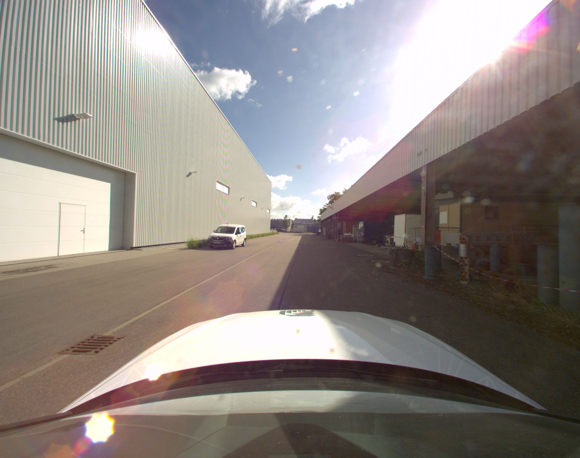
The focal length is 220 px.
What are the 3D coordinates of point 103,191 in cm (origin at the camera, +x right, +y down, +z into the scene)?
(-991, -186, 1126)

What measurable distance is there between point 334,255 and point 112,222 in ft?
40.6

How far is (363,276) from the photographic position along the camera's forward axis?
6.97m

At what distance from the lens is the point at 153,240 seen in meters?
14.1

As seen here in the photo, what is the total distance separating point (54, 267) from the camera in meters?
7.33

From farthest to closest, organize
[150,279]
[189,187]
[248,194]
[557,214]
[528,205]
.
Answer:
1. [248,194]
2. [189,187]
3. [528,205]
4. [150,279]
5. [557,214]

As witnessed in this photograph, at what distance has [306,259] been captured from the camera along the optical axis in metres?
11.1

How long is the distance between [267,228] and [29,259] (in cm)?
4976

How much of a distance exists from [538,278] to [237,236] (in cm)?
1504

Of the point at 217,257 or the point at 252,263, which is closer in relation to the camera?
the point at 252,263

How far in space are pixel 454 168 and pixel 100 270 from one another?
17.8 m

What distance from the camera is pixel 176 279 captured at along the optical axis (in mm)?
6646

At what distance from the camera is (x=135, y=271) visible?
7315 mm

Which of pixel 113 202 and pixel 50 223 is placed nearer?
pixel 50 223

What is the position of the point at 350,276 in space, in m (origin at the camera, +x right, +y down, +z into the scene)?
(1.82, 1.56, 6.99)

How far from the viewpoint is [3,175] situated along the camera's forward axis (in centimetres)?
757

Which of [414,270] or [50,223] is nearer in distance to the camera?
[414,270]

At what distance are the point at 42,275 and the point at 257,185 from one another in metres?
39.3

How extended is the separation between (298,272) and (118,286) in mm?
5155

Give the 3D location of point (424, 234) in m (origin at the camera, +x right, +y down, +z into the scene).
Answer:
(4.87, 0.26, 8.09)

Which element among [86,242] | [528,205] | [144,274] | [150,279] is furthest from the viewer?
[86,242]

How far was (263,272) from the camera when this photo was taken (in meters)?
7.81

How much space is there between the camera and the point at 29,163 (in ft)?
27.2
